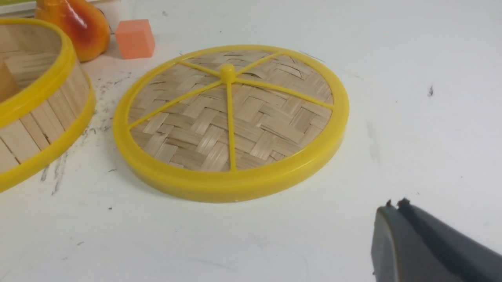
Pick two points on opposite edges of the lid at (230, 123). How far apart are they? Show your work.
Actual size ≈ 21.0 cm
Endpoints: (114, 131), (347, 115)
Size in pixels = sqrt((347 - 114)^2 + (131 - 115)^2) = 234 px
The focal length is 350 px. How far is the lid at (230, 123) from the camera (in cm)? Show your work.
Distance = focal length * actual size / size in pixels = 350 * 21.0 / 234 = 31.4 cm
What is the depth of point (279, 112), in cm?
31.1
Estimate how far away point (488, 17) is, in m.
0.456
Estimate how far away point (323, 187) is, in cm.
28.1
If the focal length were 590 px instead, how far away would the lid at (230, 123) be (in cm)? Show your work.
Distance = focal length * actual size / size in pixels = 590 * 21.0 / 234 = 52.9 cm
